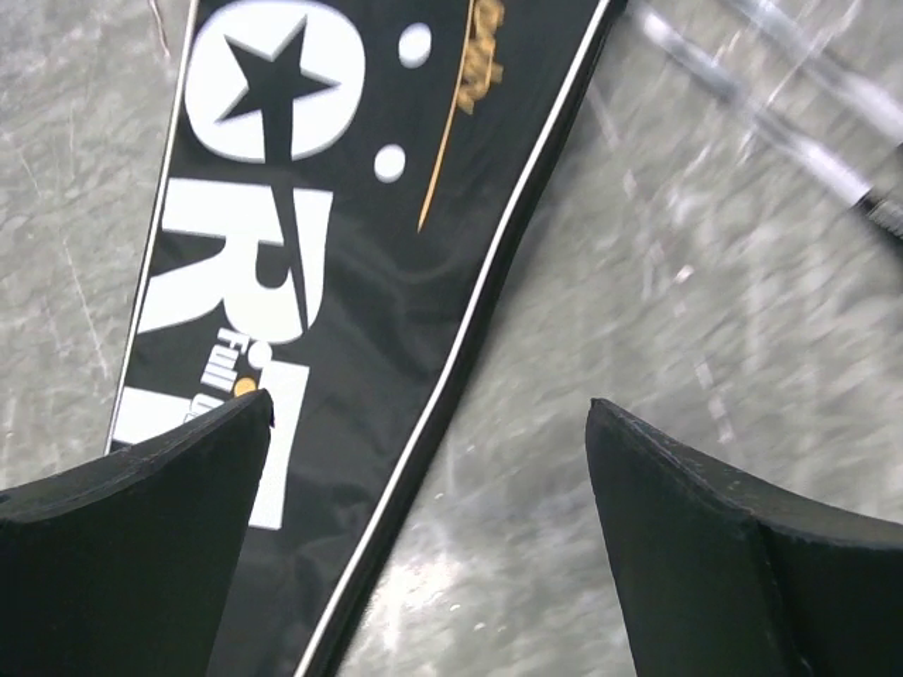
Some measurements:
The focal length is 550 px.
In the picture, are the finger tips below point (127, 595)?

no

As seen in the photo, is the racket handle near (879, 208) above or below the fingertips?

above

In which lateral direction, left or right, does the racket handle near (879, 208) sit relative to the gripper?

right

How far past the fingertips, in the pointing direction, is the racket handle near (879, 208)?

150 mm

